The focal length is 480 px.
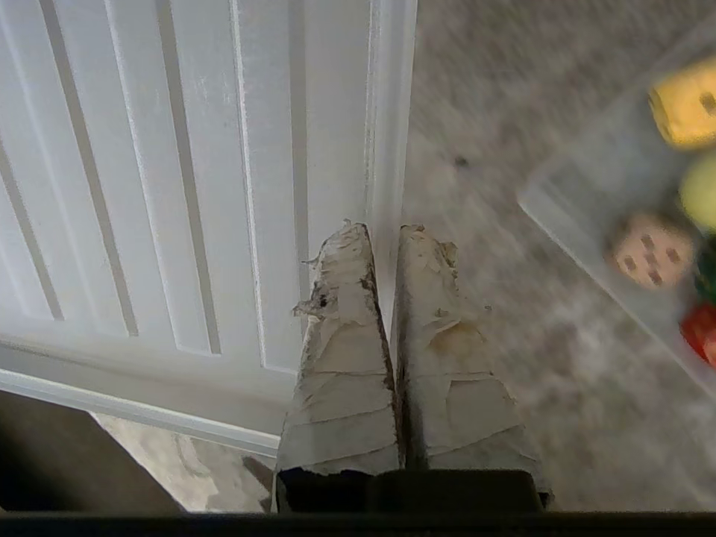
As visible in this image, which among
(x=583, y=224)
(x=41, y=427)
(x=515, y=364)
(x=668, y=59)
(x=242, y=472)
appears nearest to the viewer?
(x=668, y=59)

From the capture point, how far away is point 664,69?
381 mm

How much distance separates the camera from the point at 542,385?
51.7cm

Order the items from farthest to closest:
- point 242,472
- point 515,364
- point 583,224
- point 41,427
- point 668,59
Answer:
point 41,427, point 242,472, point 515,364, point 583,224, point 668,59

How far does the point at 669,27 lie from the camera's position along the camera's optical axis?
37.5 centimetres

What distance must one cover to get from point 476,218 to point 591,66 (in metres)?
0.158

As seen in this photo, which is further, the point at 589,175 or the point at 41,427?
the point at 41,427

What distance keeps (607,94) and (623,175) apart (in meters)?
0.070

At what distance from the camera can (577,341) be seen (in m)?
0.488

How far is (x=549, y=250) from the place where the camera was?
0.463 meters

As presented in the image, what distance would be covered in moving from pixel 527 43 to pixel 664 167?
0.504ft

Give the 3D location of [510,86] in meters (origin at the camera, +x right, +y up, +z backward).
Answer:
(0.133, 0.159, -0.423)

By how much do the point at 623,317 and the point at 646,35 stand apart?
0.246 meters

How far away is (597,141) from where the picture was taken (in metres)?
0.415

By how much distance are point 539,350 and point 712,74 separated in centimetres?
28.2

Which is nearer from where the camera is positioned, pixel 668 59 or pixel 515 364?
pixel 668 59

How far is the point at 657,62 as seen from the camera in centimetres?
38.4

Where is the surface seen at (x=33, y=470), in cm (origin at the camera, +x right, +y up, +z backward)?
(-62.9, -39.3, -90.1)

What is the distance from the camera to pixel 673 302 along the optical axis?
441mm

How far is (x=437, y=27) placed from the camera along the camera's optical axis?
0.424m

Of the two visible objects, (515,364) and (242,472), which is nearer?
(515,364)

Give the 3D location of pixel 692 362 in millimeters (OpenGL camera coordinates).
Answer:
(318, -90, -464)

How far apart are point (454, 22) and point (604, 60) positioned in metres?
0.127
